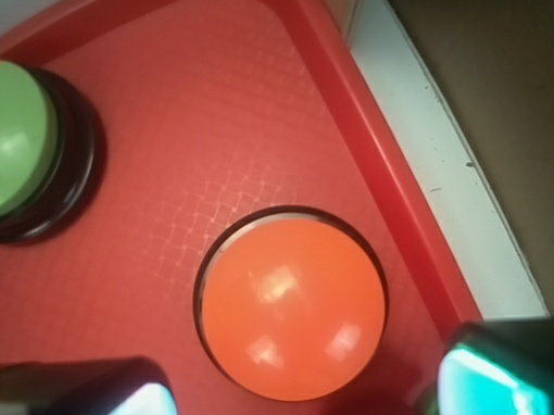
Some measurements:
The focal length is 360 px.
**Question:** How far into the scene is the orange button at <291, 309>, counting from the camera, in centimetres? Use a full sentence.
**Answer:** Looking through the camera, the orange button at <291, 309> is about 13.4 centimetres away.

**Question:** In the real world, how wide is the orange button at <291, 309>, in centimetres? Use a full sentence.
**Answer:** For the orange button at <291, 309>, the width is 7.6 centimetres.

